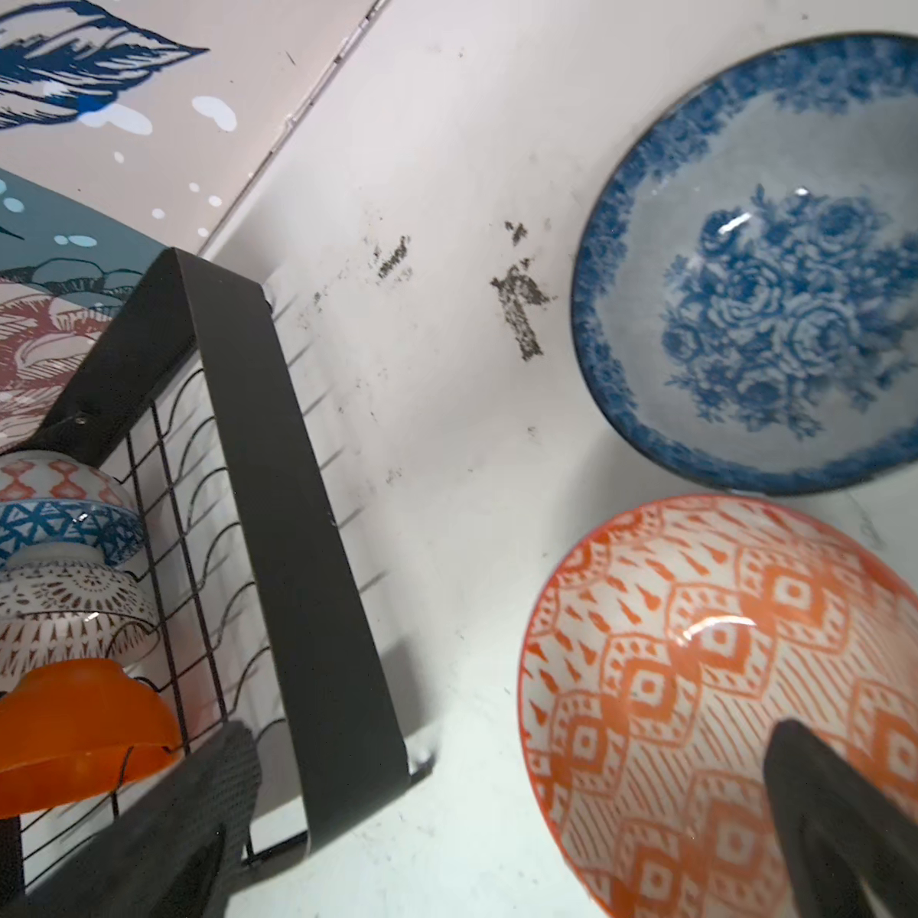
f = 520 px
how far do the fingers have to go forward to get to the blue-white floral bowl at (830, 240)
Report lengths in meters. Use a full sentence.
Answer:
Along where the gripper points, the separation between its tips and the blue-white floral bowl at (830, 240) is 0.121 meters.
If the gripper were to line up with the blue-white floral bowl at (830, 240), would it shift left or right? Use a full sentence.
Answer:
To center on the blue-white floral bowl at (830, 240), the arm must translate right.
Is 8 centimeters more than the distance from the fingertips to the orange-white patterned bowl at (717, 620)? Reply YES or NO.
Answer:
NO
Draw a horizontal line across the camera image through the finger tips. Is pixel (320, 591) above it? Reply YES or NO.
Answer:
YES.
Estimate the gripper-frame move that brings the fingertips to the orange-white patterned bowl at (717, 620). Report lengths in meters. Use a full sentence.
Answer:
The hand-frame displacement from the fingertips to the orange-white patterned bowl at (717, 620) is 0.071 meters right, 0.040 meters down and 0.071 meters forward.
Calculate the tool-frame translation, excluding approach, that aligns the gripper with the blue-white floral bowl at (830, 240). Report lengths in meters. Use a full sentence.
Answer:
The in-plane displacement from the gripper axis to the blue-white floral bowl at (830, 240) amounts to 0.108 meters right and 0.069 meters up.
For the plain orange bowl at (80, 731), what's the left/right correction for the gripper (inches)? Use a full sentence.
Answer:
Measured left/right from the fingertips, the plain orange bowl at (80, 731) sits 8.6 inches left.
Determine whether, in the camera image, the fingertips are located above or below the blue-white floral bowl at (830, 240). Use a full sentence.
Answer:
In the camera image, the fingertips are below the blue-white floral bowl at (830, 240).
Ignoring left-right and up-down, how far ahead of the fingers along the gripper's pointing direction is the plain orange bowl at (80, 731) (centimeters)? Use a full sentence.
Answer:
Looking down the gripper's axis, the fingertips are behind the plain orange bowl at (80, 731) by 11.5 centimeters.
